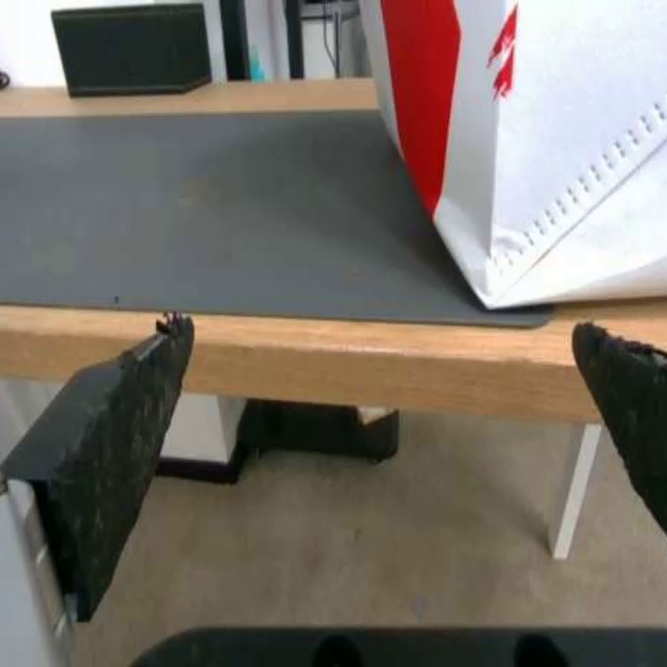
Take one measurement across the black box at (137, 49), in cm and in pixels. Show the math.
Real span ~ 23.0 cm
Edges: (61, 54), (207, 46)
Span in pixels = sqrt((207 - 61)**2 + (54 - 46)**2) = 146 px
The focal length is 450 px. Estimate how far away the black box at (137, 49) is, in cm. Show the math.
Distance = focal length * real span / span in pixels = 450 * 23.0 / 146 = 70.9 cm
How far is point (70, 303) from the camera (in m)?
0.238
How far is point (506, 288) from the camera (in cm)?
20.2
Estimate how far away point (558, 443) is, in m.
1.296
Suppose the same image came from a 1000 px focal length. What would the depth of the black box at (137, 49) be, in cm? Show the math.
Distance = focal length * real span / span in pixels = 1000 * 23.0 / 146 = 157.5 cm
